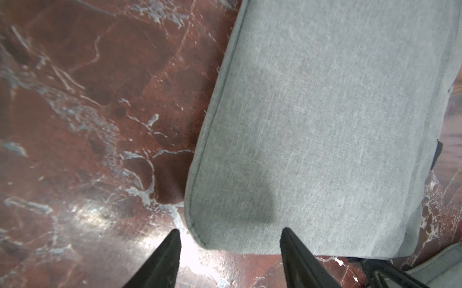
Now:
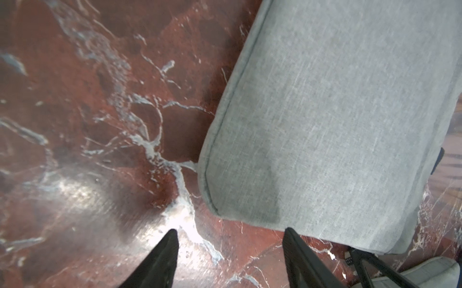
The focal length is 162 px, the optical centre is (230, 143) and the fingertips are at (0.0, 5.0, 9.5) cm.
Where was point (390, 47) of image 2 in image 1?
[364, 61]
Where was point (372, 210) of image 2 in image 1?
[368, 219]
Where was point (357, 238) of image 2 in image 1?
[356, 249]
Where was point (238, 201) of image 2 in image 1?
[224, 235]
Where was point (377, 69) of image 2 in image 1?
[353, 84]
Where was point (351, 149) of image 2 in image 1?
[335, 166]
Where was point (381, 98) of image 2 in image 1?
[362, 110]
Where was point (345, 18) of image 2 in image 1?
[312, 45]
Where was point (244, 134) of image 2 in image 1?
[221, 172]
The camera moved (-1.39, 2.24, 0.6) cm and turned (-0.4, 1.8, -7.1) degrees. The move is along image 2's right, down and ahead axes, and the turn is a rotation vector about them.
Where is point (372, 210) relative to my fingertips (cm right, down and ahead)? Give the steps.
Same point in image 1: (368, 219)
Lens distortion: small
Corrected for the turn = (368, 219) rotated by (0.4, -1.8, 7.1) degrees = (349, 231)
Shift in x = 349 − 372 = -23 px
Pixels from centre = 349 − 230 = 119 px
Depth = (focal length × move right − pixels from centre × move ahead) ÷ shift = (162 × (-1.39) − 119 × 0.6) ÷ (-23) = (-225.18 − 71.4) ÷ (-23) = -296.58 ÷ (-23) = 12.9 cm
Right of the camera ≈ 11.4 cm
Down from the camera ≈ 5.0 cm
From the fingertips = (right, down, depth) − fingertips = (11.4, 5.0, 12.9) − (0.0, 5.0, 9.5) = (11.4, 0.0, 3.4) cm
Is that point where the fingertips would close? no
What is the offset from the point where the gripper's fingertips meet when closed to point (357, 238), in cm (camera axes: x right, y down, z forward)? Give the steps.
Same point in image 1: (356, 249)
Lens distortion: small
Corrected for the turn = (356, 249) rotated by (0.4, -1.8, 7.1) degrees = (334, 259)
Shift in x = 334 − 357 = -23 px
Pixels from centre = 334 − 230 = 104 px
Depth = (focal length × move right − pixels from centre × move ahead) ÷ shift = (162 × (-1.39) − 104 × 0.6) ÷ (-23) = (-225.18 − 62.4) ÷ (-23) = -287.58 ÷ (-23) = 12.5 cm
Right of the camera ≈ 9.9 cm
Down from the camera ≈ 6.9 cm
From the fingertips = (right, down, depth) − fingertips = (9.9, 6.9, 12.5) − (0.0, 5.0, 9.5) = (9.9, 1.9, 3.0) cm
Is that point where the fingertips would close? no
